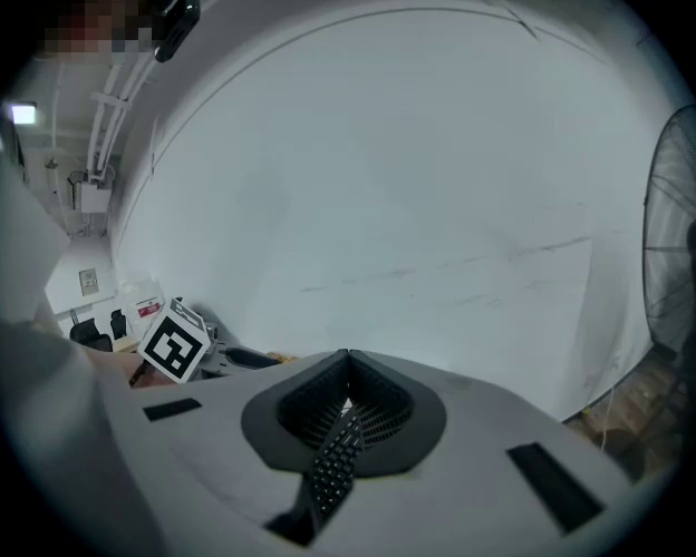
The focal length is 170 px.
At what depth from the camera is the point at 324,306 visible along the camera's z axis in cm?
52.6

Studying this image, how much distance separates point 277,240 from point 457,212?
53.8 centimetres

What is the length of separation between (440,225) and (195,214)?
0.975m

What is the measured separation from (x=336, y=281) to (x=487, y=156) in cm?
57.0

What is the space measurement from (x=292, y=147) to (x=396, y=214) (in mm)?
388

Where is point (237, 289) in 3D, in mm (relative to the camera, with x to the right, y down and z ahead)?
(-441, 45, 601)

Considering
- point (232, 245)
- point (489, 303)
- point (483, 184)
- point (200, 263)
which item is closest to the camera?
point (483, 184)

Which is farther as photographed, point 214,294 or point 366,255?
point 214,294

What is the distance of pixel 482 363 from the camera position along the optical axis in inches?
17.38

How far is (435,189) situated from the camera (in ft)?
1.236

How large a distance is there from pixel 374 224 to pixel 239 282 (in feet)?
1.782

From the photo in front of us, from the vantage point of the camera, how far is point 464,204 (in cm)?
36.6

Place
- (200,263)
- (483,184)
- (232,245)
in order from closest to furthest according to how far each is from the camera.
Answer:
(483,184), (232,245), (200,263)

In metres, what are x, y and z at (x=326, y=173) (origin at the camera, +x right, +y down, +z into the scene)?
(-0.063, -0.302, 0.431)

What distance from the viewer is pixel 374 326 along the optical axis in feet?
1.643

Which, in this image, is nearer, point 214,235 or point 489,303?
point 489,303

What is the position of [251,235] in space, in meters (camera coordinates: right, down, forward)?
(-0.339, -0.149, 0.534)

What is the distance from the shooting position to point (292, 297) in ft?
1.790

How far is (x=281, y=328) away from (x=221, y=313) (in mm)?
342

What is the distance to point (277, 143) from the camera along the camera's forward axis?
43.7 centimetres

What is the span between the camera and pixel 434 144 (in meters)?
0.345

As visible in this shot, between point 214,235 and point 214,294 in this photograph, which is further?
point 214,294

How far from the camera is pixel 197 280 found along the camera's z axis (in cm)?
66.3
